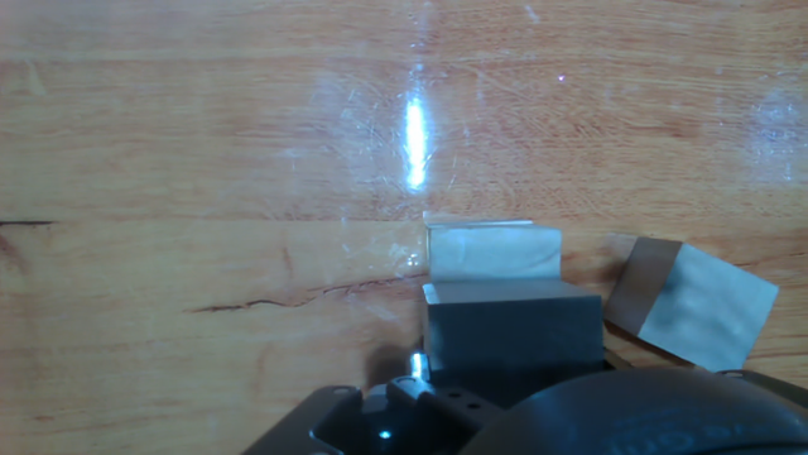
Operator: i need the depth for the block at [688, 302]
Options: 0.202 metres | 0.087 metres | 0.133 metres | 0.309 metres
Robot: 0.309 metres
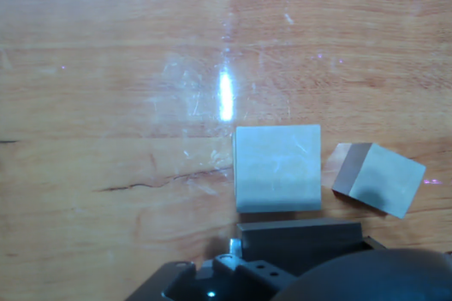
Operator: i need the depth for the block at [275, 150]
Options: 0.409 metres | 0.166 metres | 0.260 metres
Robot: 0.260 metres
